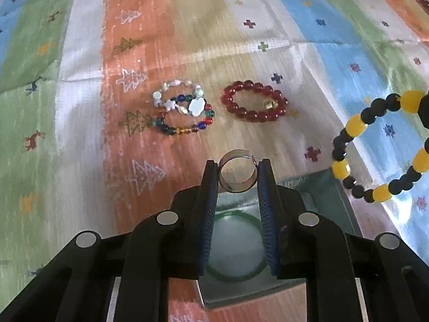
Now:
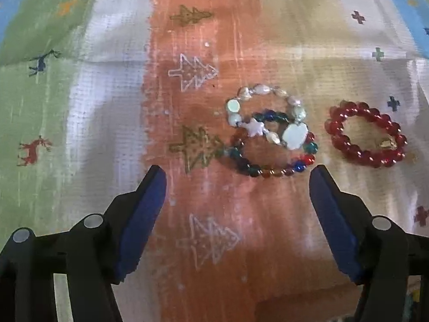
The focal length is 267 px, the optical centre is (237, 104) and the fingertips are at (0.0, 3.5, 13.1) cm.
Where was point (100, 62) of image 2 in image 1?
[72, 80]
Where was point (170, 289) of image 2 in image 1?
[123, 208]
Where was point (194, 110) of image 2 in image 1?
[133, 101]
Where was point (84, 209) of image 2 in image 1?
[67, 169]
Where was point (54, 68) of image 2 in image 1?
[43, 87]
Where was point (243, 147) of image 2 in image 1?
[164, 118]
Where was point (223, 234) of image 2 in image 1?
[154, 171]
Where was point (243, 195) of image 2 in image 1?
[166, 146]
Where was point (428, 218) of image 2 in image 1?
[319, 155]
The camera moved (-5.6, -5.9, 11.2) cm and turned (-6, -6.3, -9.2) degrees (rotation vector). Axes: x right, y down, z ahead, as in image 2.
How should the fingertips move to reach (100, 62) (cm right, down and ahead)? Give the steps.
In image 1: (72, 80)
Lens distortion: too large to triangulate
Depth ≈ 20.9 cm
Right of the camera ≈ -11.9 cm
Down from the camera ≈ -3.6 cm
From the fingertips = (right, down, depth) − fingertips = (-11.9, -3.6, 20.9) − (0.0, 3.5, 13.1) = (-11.9, -7.1, 7.8) cm
Between the fingers? no
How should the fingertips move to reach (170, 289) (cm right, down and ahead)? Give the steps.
In image 1: (123, 208)
Lens distortion: too large to triangulate
Depth ≈ 13.8 cm
Right of the camera ≈ -4.3 cm
Down from the camera ≈ 11.9 cm
From the fingertips = (right, down, depth) − fingertips = (-4.3, 11.9, 13.8) − (0.0, 3.5, 13.1) = (-4.3, 8.4, 0.7) cm
Between the fingers? no
